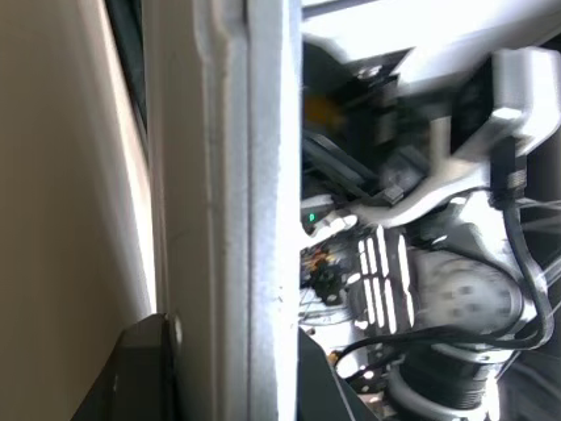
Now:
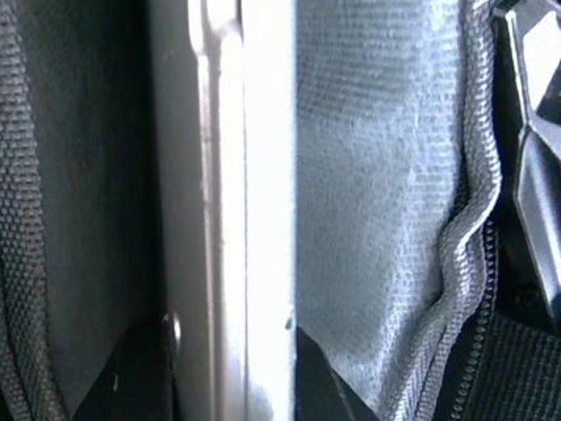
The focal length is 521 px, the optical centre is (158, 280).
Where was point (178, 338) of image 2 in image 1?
on the gripper
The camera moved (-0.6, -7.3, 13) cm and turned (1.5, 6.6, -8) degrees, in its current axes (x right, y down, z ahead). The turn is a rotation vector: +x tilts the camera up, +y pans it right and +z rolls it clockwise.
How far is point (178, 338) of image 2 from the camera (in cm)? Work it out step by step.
Match in image 1: it moves with the camera, so can't triangulate
Depth ≈ 6.2 cm
